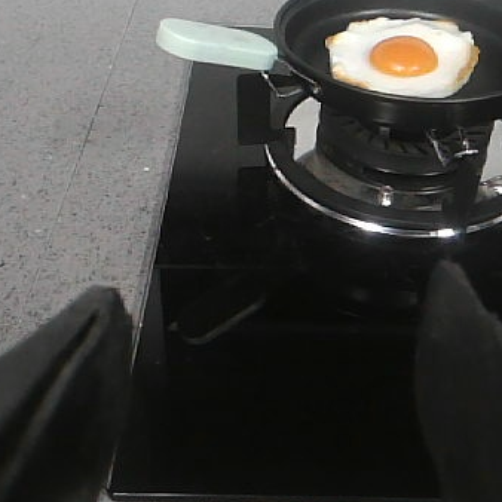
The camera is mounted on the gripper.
Q1. Give the true size of the pale green handle along its longest axis. Report lengths in cm.
A1. 6

Q2. What's the z-distance of the pale green handle from the camera? Report lengths in cm.
A2. 35

Q3. Depth to the fried egg, please. Report lengths in cm.
A3. 43

